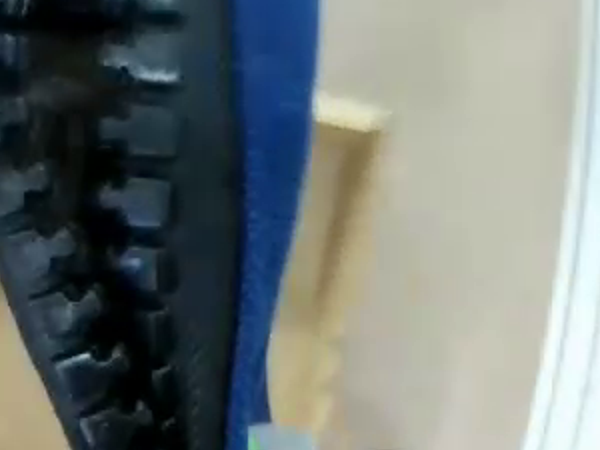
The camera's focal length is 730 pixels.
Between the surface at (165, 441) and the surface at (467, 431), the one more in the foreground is the surface at (165, 441).
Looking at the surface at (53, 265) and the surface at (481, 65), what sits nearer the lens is the surface at (53, 265).
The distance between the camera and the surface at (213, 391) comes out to 9.4 centimeters.
